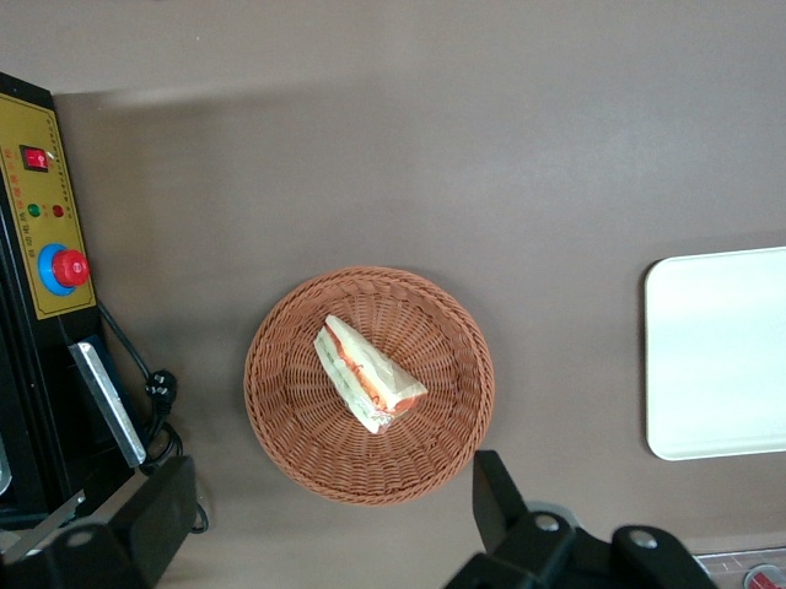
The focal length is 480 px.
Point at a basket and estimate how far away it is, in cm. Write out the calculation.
Location: (289, 416)
Opposite edges: (243, 385), (494, 385)
Span in pixels = 494 - 243 = 251 px
Physical span ~ 29.3 cm
Distance from the camera = focal length * physical span / span in pixels = 480 * 29.3 / 251 = 56.0 cm
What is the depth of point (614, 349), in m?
0.60
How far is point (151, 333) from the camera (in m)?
0.60
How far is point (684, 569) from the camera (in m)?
0.09
